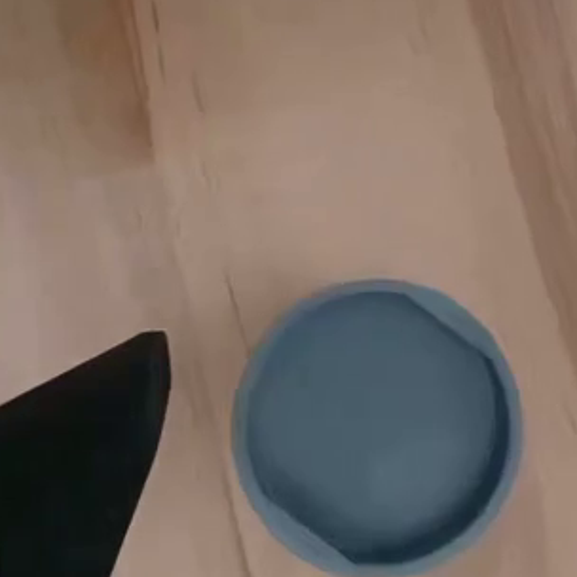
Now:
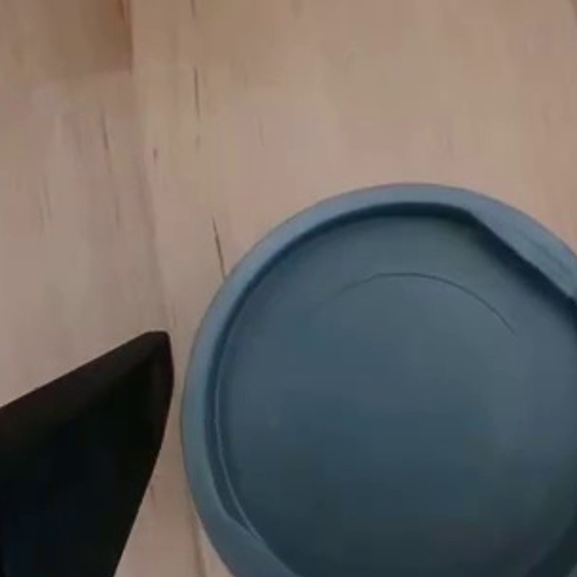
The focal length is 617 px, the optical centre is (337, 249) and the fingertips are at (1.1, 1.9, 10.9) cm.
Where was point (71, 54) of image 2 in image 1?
[104, 151]
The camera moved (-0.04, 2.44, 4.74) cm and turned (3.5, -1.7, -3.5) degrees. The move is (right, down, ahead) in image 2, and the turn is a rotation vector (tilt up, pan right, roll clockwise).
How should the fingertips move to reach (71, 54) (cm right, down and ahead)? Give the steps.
Same point in image 1: (104, 151)
Lens distortion: small
With the camera's turn undone = (104, 151) rotated by (-3.5, 1.7, 3.5) degrees = (132, 177)
Parallax in y = 177 - 54 = 123 px
Pixels from centre = 177 - 249 = -72 px
Depth = (focal length * move down - pixels from centre * move ahead) / parallax = (617 * 2.44 - (-72) * 4.74) / 123 = (1505.48 - (-341.28)) / 123 = 1846.76 / 123 = 15.0 cm
Right of the camera = (x - centre x) * depth / focal length = (71 - 337) * 15.0 / 617 = -6.5 cm
Down from the camera = (y - centre y) * depth / focal length = (54 - 249) * 15.0 / 617 = -4.7 cm
Offset = (right, down, depth) - fingertips = (-6.5, -4.7, 15.0) - (1.1, 1.9, 10.9) = (-7.6, -6.6, 4.1) cm
Would the fingertips close on that exact spot? no
